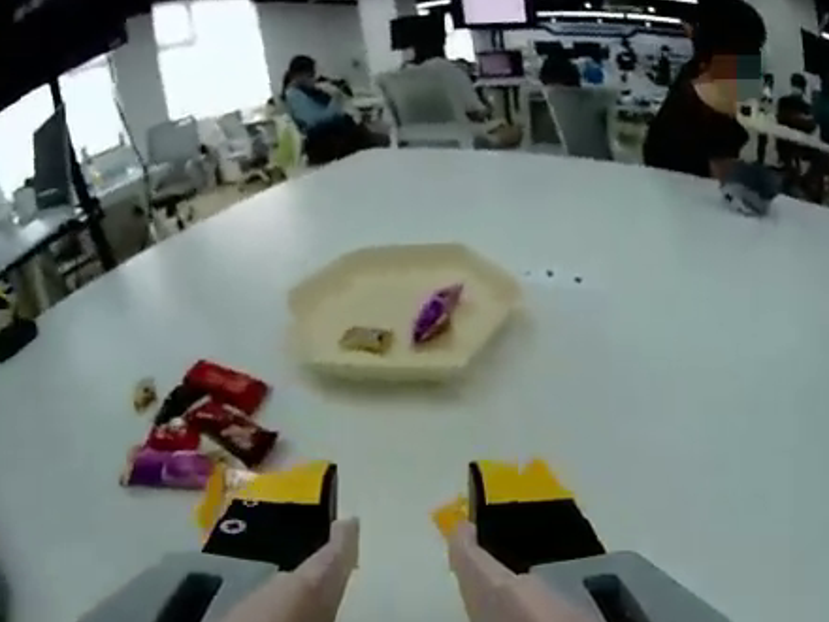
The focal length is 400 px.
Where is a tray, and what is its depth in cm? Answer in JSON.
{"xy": [373, 287], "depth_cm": 42.3}
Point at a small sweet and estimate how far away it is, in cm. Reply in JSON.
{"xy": [432, 319], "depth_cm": 33.0}
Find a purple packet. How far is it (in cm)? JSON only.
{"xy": [181, 470], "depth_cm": 21.9}
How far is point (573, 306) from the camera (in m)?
0.359
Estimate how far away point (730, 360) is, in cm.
25.3
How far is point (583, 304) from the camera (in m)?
0.359
